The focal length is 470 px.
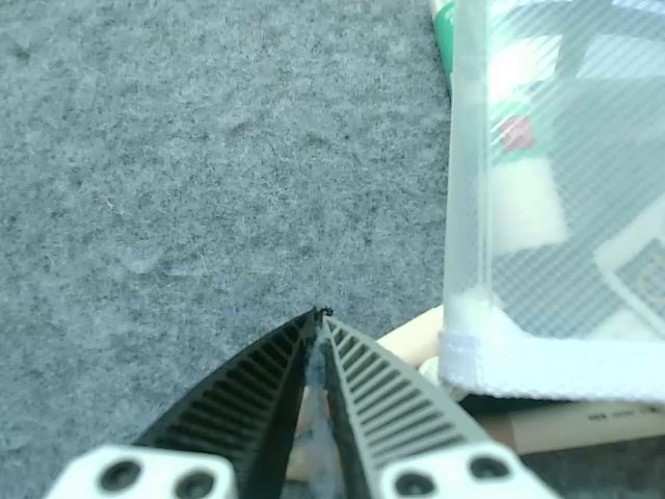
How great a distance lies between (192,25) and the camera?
0.157m

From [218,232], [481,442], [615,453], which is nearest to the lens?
[481,442]

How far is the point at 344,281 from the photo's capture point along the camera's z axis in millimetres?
138

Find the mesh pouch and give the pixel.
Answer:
(561, 261)

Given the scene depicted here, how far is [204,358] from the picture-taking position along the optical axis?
0.143 meters

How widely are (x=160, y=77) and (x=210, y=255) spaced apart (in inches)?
2.48

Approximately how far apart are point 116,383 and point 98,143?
0.079m

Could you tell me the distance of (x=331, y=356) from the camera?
11.2cm

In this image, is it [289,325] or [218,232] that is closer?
[289,325]

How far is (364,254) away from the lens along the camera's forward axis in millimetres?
138

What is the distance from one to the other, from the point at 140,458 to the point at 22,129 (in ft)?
0.467

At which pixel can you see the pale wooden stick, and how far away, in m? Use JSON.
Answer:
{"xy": [582, 428], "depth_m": 0.118}

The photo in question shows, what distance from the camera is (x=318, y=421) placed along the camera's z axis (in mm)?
119

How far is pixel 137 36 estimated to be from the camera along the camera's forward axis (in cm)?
16.1

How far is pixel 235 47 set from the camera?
153 mm

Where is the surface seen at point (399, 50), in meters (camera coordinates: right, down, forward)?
(0.021, -0.060, 0.143)

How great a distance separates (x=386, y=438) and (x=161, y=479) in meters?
0.037

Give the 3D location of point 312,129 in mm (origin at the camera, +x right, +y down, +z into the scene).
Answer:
(-6, -37, 145)

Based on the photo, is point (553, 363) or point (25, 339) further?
point (25, 339)
